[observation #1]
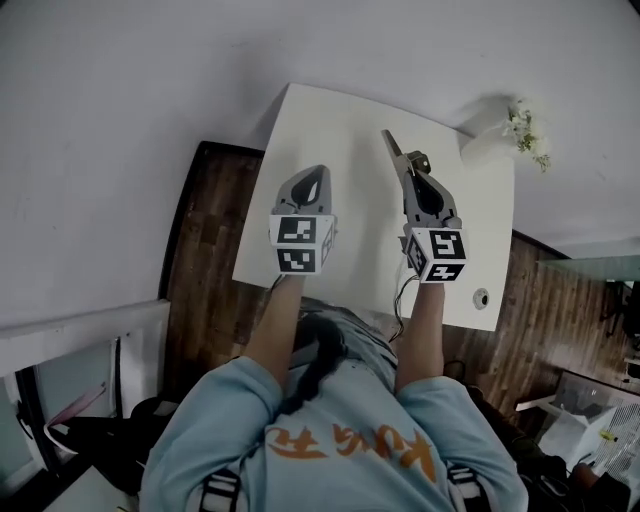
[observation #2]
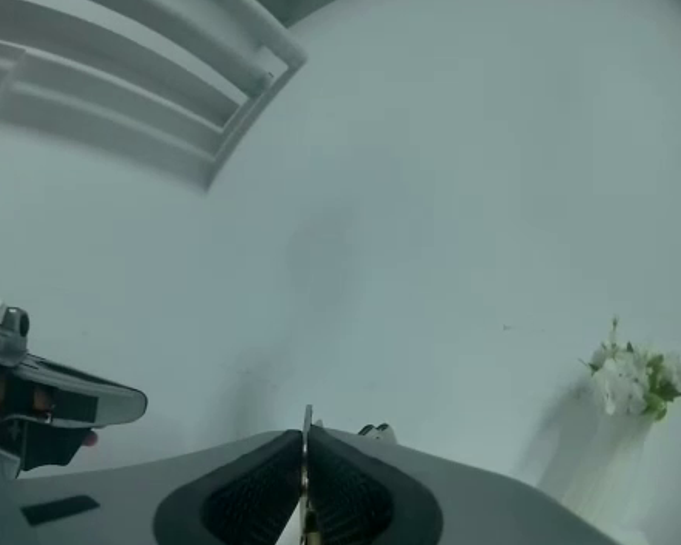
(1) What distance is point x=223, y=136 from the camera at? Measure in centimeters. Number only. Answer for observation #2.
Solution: 96.6
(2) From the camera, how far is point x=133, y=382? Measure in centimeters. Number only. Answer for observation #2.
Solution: 57.5
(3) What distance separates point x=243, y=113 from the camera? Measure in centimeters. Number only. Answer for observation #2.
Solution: 91.0
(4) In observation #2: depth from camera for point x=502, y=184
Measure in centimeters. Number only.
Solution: 38.1
